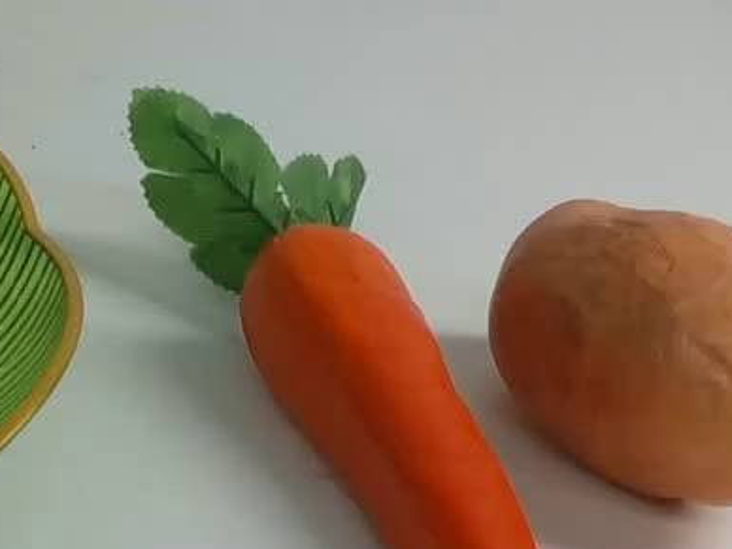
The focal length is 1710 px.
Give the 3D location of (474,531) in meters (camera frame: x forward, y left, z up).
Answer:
(0.357, -0.023, -0.053)

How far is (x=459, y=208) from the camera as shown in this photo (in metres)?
0.55

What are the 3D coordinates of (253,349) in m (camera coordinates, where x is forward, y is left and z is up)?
(0.430, 0.028, -0.019)

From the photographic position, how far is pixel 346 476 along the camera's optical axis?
1.296 ft

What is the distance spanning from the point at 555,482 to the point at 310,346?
0.07 meters

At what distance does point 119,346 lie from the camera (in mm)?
439

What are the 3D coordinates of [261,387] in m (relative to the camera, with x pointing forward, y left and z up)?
(0.436, 0.027, -0.029)

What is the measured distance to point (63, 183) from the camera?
20.17 inches

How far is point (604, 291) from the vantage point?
1.303 ft

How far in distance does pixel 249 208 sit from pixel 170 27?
0.20 meters

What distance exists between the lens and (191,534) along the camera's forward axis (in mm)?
378

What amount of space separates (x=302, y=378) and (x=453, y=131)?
8.29 inches

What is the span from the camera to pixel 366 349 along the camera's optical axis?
39.3 centimetres

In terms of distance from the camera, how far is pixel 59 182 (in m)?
0.51

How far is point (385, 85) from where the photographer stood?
622 mm
